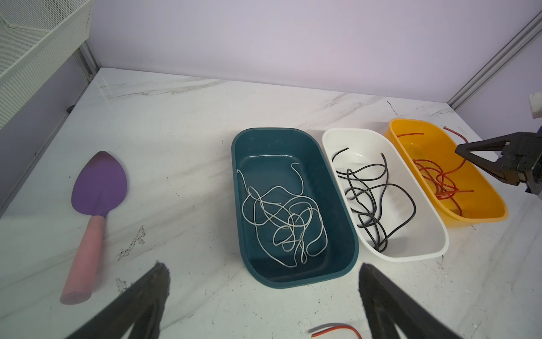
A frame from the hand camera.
Tell me how to nudge the arm so it's aiming right at the pink handle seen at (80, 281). Round it. Reply in plain English. About 8 in to the left and 4 in down.
If the hand keeps moving straight where it points, how far until the fingertips are level with the purple trowel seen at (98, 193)? Round it. Reply in plain English. It's 7 in.
What's the spacing between the jaw tips and the teal bin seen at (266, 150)? Round it. Reply in plain English. roughly 12 in
The pink handle: still ahead of the fingertips after they advance 7 in in the direction they face? True or false? False
Which way should I jog the tool to line it up with the purple trowel, left or right? Reply in plain English. Hmm, left.
